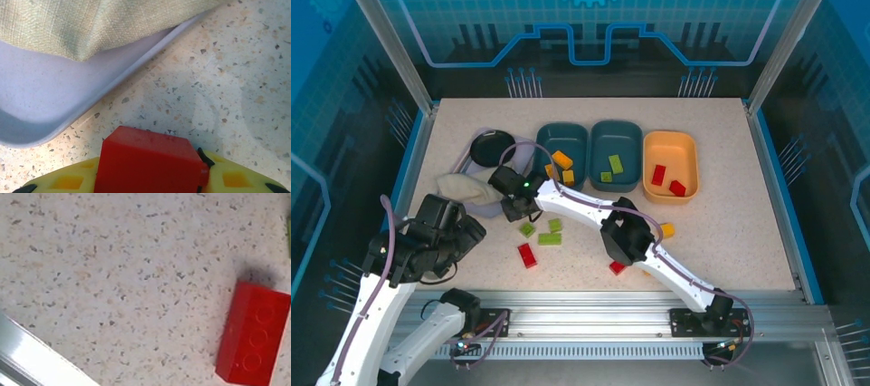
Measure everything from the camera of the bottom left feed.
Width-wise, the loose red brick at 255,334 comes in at 38 millimeters.
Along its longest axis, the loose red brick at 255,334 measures 65 millimeters.
